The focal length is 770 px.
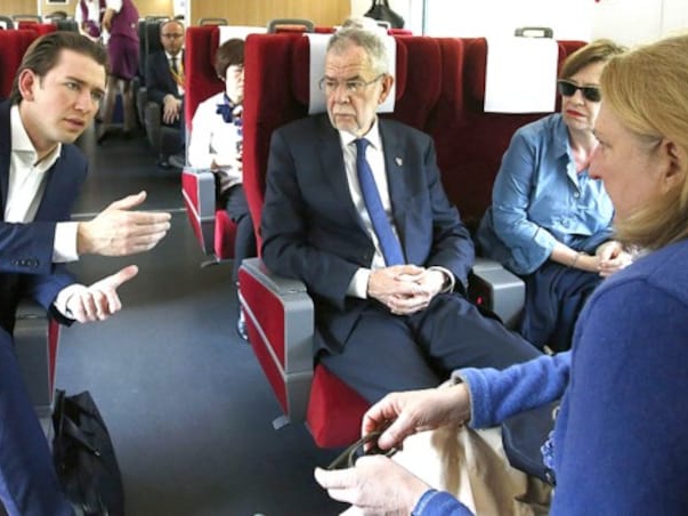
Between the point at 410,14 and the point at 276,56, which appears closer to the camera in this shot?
the point at 276,56

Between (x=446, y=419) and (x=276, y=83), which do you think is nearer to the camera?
(x=446, y=419)

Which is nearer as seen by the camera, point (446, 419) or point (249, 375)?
point (446, 419)

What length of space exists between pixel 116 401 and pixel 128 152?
15.9ft

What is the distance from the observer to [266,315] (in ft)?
6.17

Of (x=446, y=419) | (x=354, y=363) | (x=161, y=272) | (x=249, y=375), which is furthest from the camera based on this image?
(x=161, y=272)

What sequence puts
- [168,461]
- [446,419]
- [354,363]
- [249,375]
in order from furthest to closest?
[249,375], [168,461], [354,363], [446,419]

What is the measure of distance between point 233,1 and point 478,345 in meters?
10.3

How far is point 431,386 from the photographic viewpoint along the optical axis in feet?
5.79

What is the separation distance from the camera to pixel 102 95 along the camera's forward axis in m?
1.89

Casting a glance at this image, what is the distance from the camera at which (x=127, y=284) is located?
11.6 feet

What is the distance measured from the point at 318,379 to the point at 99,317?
0.51 m

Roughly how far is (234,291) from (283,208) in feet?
5.04

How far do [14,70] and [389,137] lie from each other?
3.27 ft

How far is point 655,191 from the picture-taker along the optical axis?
834 mm

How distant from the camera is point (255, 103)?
2.12 m

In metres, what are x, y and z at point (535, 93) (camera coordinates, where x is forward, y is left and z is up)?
(2.40, -0.59, 0.51)

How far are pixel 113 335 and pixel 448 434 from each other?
2104 mm

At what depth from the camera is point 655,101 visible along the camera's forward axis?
796 mm

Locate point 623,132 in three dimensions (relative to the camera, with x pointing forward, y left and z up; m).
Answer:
(0.84, -0.30, 0.13)

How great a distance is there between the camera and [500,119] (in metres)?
2.45

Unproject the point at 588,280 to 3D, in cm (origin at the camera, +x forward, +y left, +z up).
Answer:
(209, -65, -6)

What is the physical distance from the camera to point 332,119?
6.77 ft
